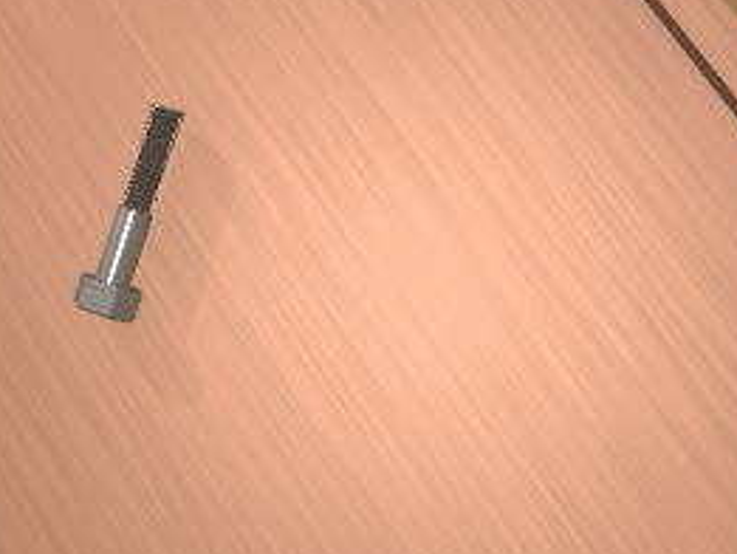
the bolt @ x=131, y=227 depth estimate (millimeters) = 180
distance from the tray @ x=368, y=269 to the bolt @ x=131, y=227 (millimeters) = 37
estimated depth of the spot at pixel x=24, y=55 (millimeters) = 190
measured depth of the tray @ x=368, y=269 (millimeters) = 183
the spot at pixel x=108, y=60 distance from lens (millimeters) = 188
distance camera to the spot at pixel x=83, y=100 (millimeters) = 189
